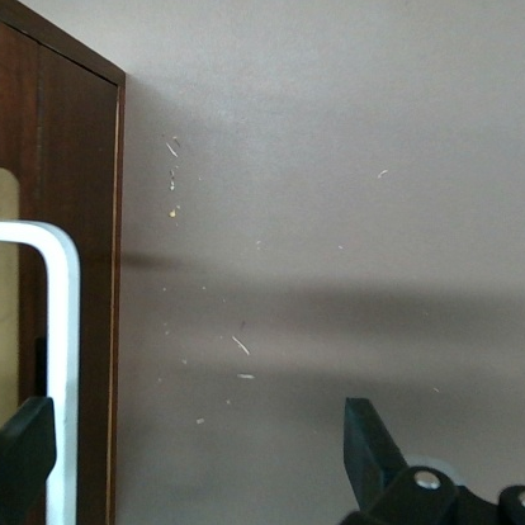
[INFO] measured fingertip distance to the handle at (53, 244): 8 centimeters
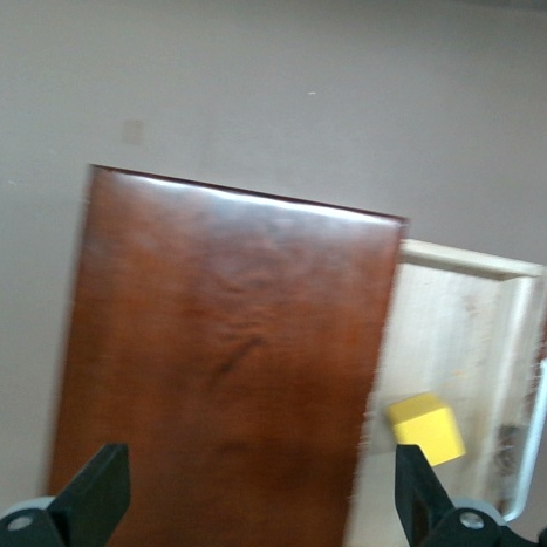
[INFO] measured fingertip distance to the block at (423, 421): 28 centimeters
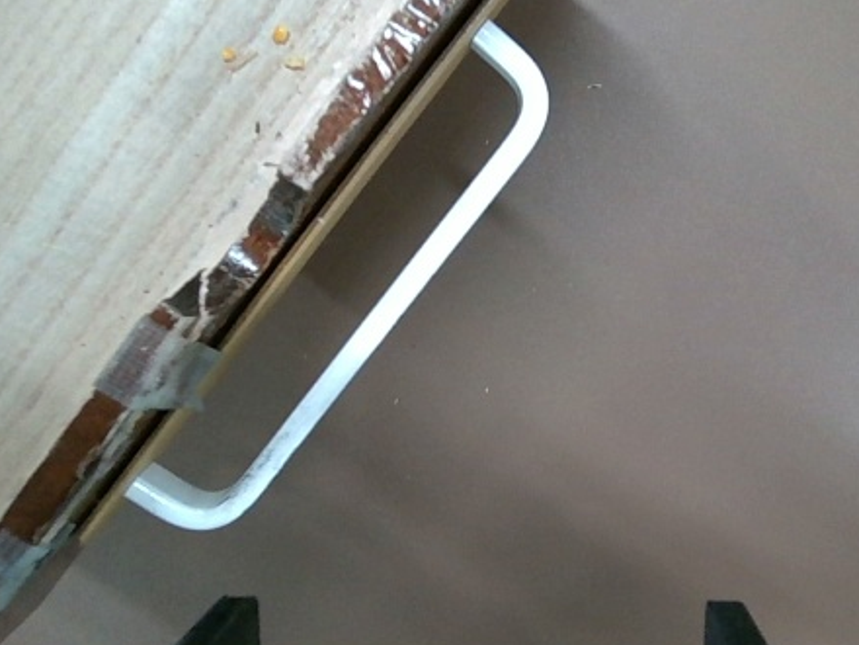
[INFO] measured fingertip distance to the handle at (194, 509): 10 centimeters
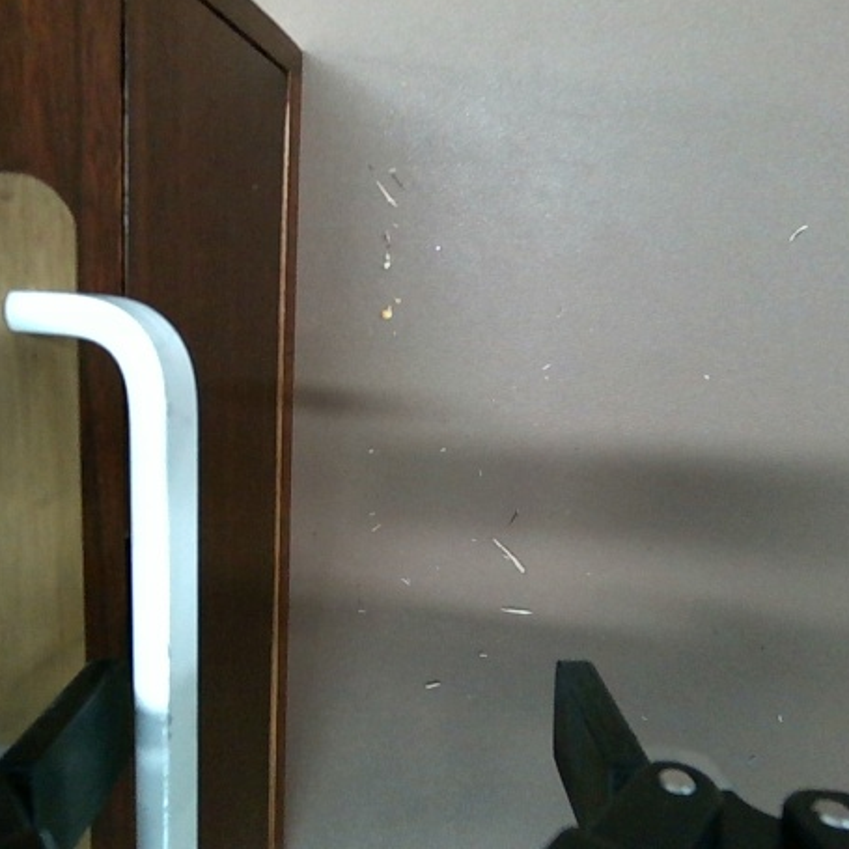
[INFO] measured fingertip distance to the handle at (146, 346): 9 centimeters
